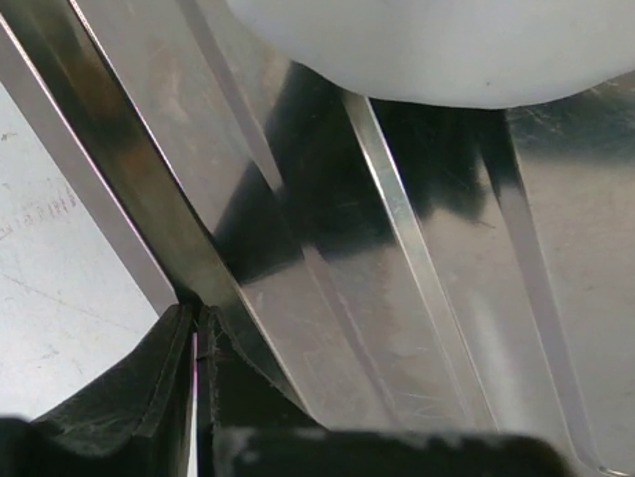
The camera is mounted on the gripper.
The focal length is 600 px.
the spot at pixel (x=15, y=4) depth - 4.3 inches.
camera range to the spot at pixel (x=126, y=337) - 7.0 inches.
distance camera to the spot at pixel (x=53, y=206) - 5.9 inches.
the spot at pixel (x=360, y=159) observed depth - 4.8 inches.
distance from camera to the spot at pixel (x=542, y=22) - 3.5 inches.
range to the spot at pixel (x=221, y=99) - 4.7 inches.
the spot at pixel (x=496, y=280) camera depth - 5.3 inches.
